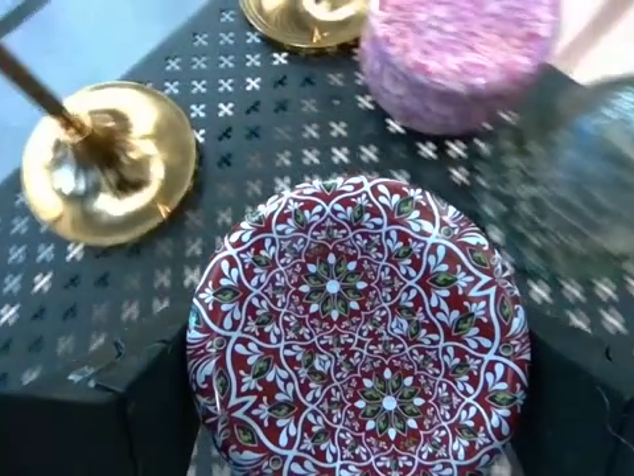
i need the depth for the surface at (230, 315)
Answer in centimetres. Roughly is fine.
approx. 8 centimetres
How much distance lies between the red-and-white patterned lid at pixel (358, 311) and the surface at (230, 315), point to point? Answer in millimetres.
approx. 23 millimetres
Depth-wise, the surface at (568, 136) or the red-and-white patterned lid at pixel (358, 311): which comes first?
the red-and-white patterned lid at pixel (358, 311)
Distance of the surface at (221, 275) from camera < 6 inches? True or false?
true
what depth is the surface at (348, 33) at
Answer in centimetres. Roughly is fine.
approx. 17 centimetres
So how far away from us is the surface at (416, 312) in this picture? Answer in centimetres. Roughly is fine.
approx. 8 centimetres
